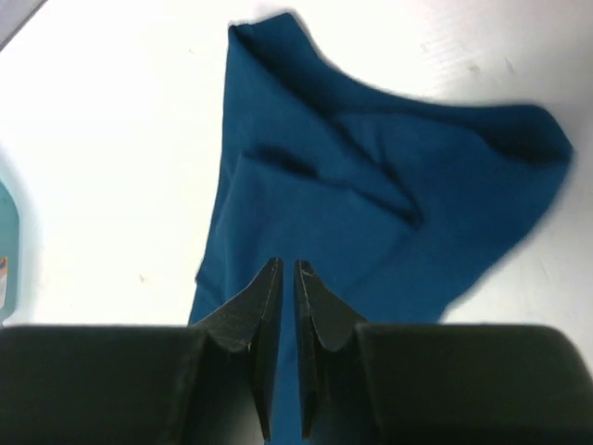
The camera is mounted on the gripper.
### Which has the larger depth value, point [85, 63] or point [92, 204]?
Point [92, 204].

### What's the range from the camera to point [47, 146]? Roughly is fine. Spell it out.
Fourteen inches.

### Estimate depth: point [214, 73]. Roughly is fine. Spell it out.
Ten inches.

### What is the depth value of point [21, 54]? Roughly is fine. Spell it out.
Thirteen inches.

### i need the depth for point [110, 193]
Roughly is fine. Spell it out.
Fourteen inches.

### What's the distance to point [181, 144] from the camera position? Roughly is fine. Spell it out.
Eleven inches.

